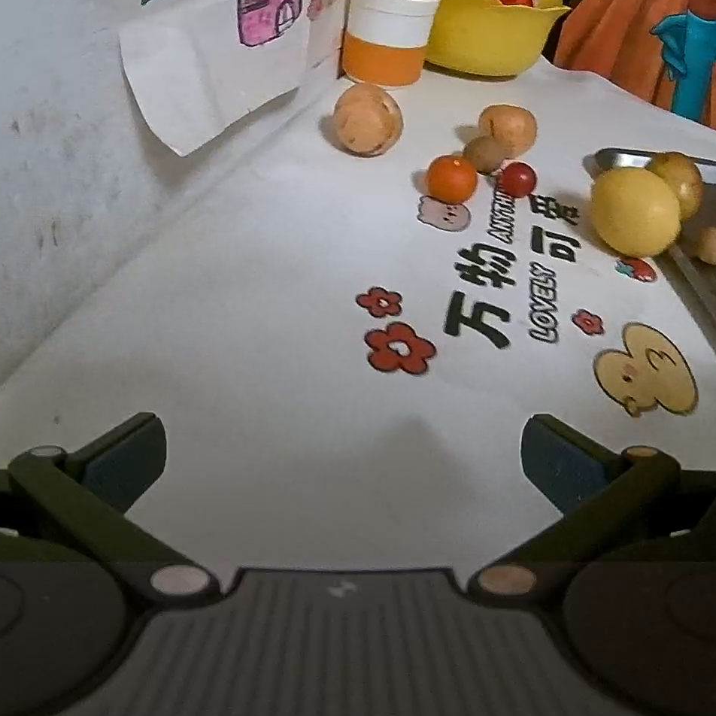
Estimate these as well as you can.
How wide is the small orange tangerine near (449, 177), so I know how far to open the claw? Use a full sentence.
The width across the small orange tangerine near (449, 177) works out to 0.032 meters.
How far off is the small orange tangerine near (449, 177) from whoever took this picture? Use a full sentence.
Measured from the camera, the small orange tangerine near (449, 177) is 0.332 meters away.
